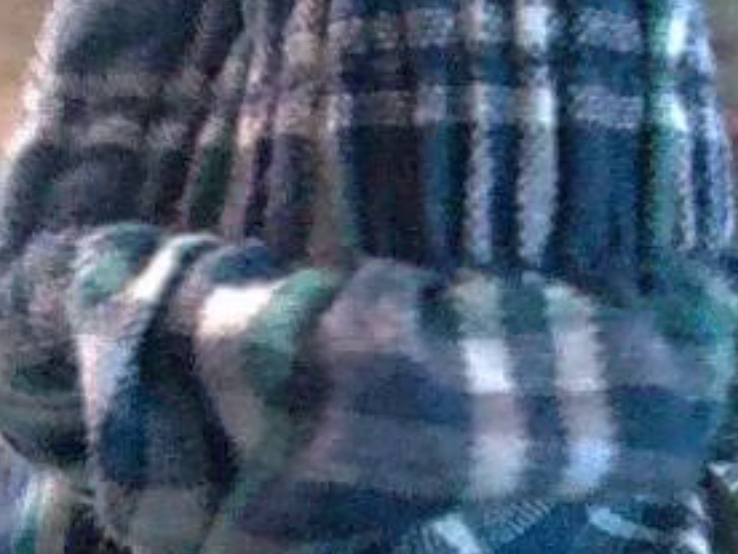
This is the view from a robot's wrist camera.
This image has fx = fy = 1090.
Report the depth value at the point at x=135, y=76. About 8 centimetres
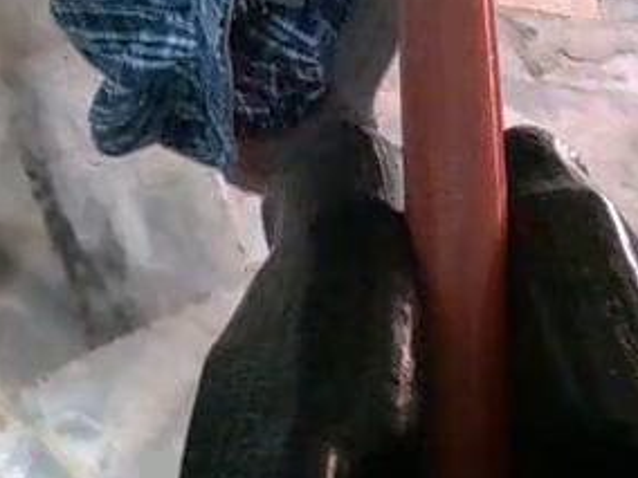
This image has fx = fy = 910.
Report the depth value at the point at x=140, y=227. About 81 centimetres
